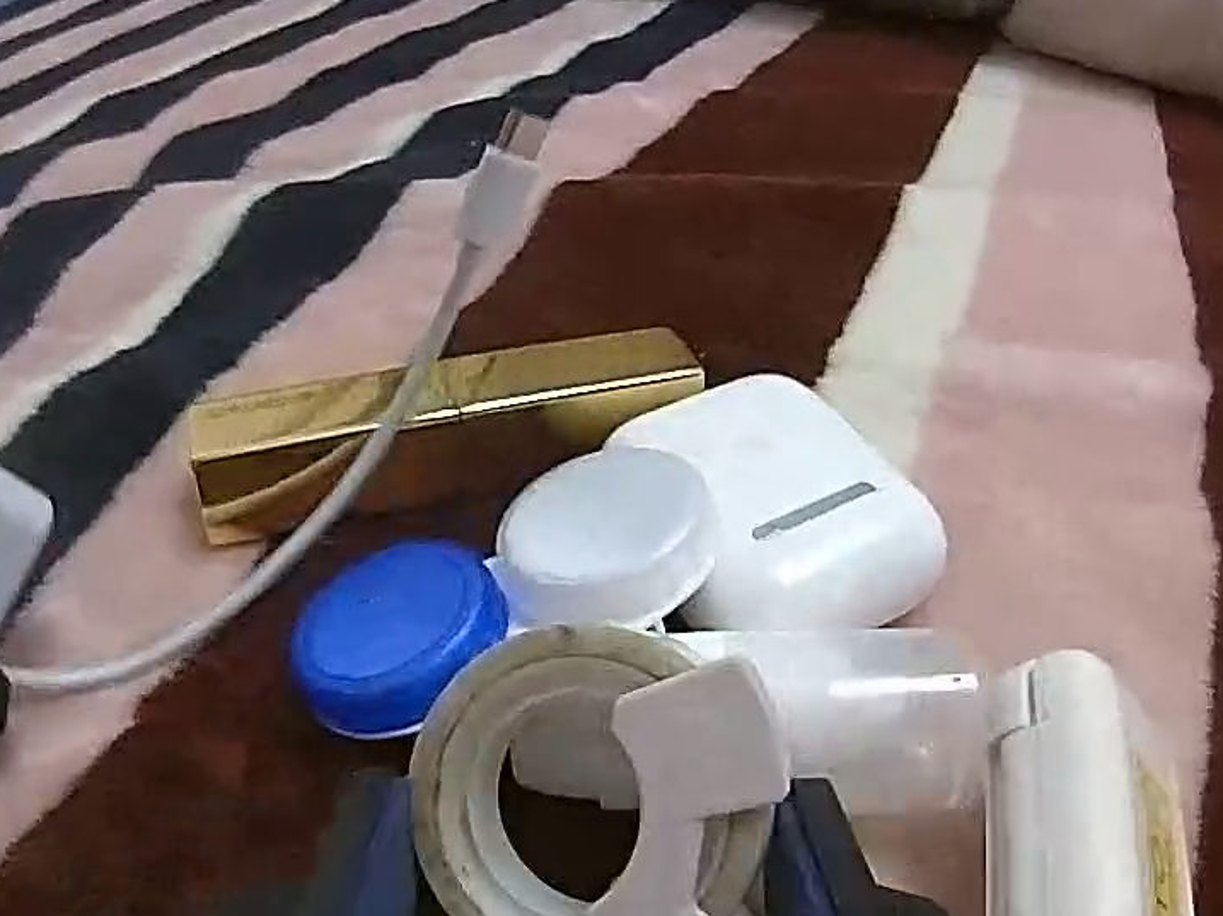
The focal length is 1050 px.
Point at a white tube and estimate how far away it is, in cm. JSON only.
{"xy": [1083, 845], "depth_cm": 9.7}
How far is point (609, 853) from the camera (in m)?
0.125
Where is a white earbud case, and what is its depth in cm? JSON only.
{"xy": [794, 504], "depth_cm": 15.1}
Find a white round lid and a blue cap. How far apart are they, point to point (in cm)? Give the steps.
White round lid: pixel (606, 538), depth ~ 13.7 cm
Blue cap: pixel (401, 640), depth ~ 13.4 cm
Difference in the image plane ~ 2.9 cm
Depth difference = 13.7 - 13.4 = 0.3 cm
Distance = sqrt(difference in the image plane**2 + depth difference**2) = sqrt(2.9**2 + 0.3**2) = 2.9 cm
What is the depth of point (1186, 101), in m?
0.374
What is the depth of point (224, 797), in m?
0.133
